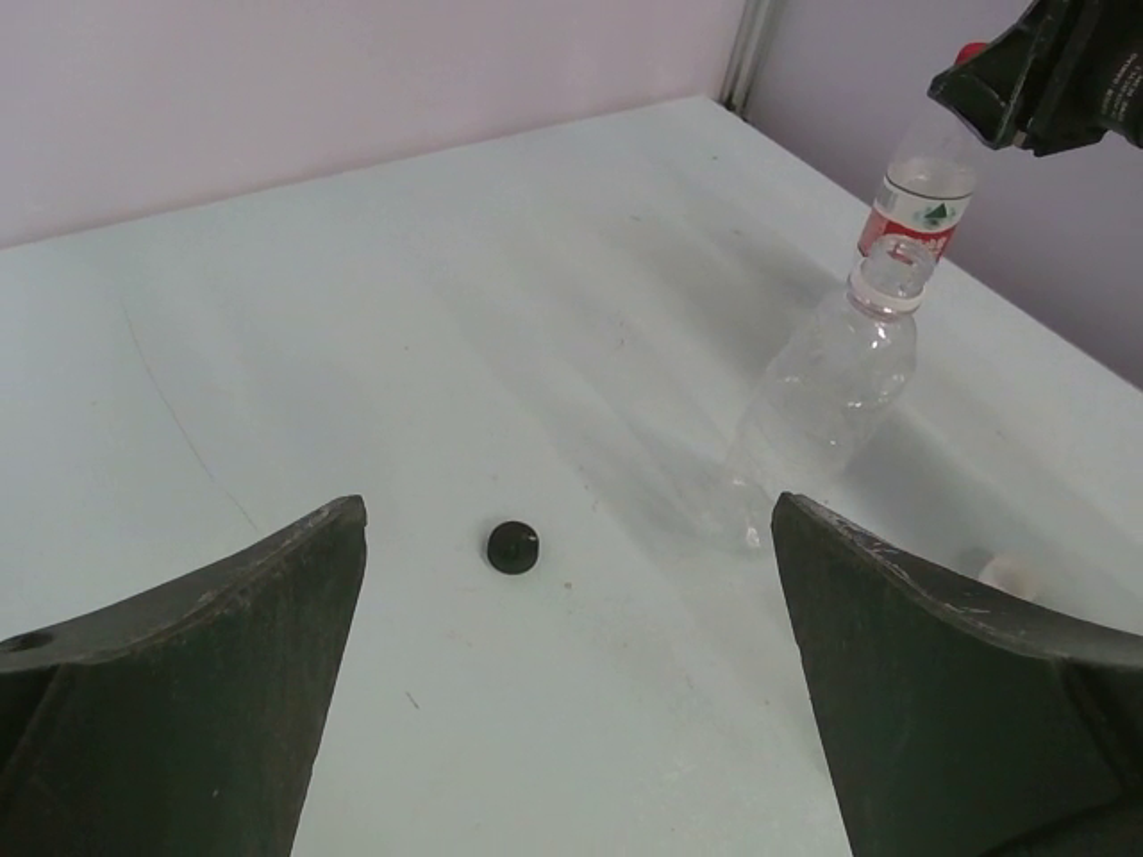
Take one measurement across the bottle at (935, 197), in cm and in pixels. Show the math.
Real span ≈ 6.2 cm
Endpoints: (885, 172), (964, 211)
Apparent span = √((964 - 885)² + (211 - 172)²) = 88 px
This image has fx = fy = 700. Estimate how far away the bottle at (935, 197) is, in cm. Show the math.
Distance from the camera = focal length · real span / apparent span = 700 · 6.2 / 88 = 49.3 cm
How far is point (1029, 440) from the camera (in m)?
0.53
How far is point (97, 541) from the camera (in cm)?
38.1
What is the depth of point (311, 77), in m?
0.57
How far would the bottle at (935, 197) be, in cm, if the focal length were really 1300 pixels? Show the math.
Distance from the camera = focal length · real span / apparent span = 1300 · 6.2 / 88 = 91.6 cm
